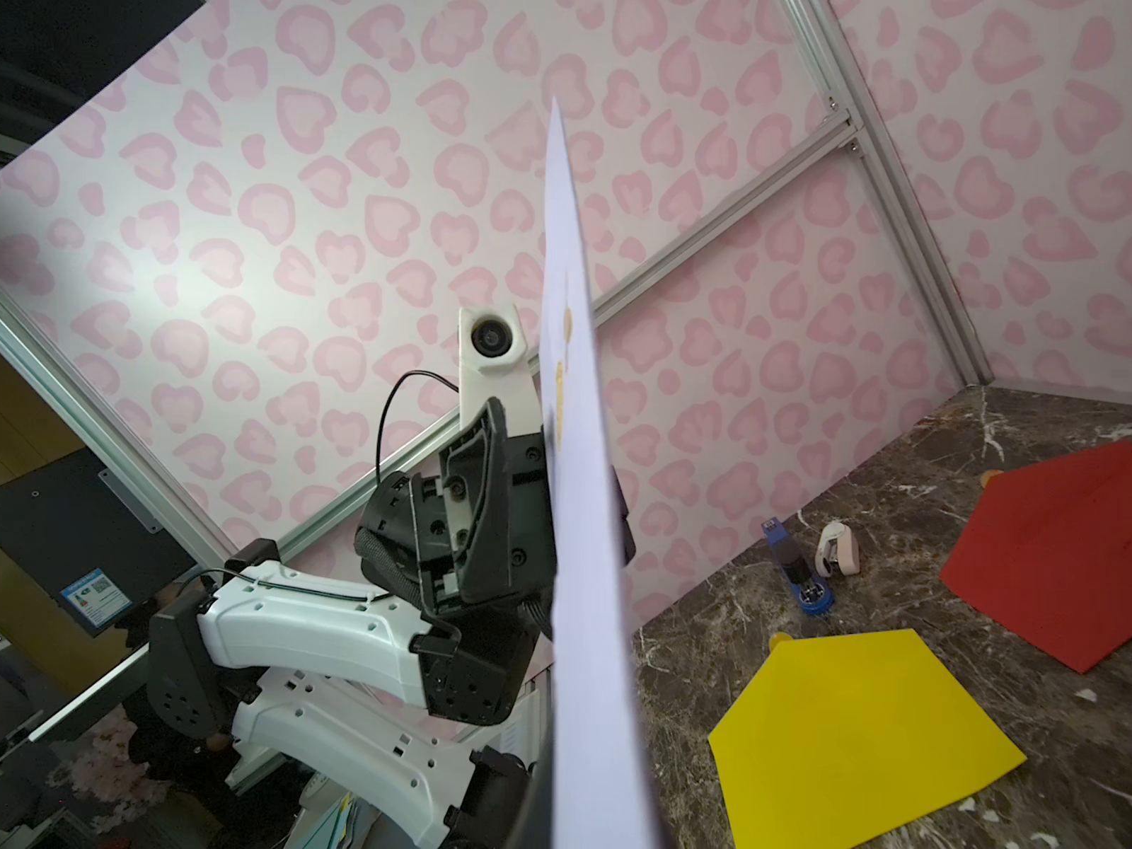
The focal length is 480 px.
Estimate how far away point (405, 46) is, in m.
0.592
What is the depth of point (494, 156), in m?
0.623
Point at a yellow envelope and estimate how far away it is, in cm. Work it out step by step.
Pixel: (852, 738)
Endpoints: (721, 786), (957, 682)
Apparent size = √((957 − 721)² + (786 − 682)²) = 258 px
Physical size ≈ 21.9 cm
Depth = focal length × physical size / apparent size = 480 × 21.9 / 258 = 40.7 cm
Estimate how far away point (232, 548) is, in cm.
67.9
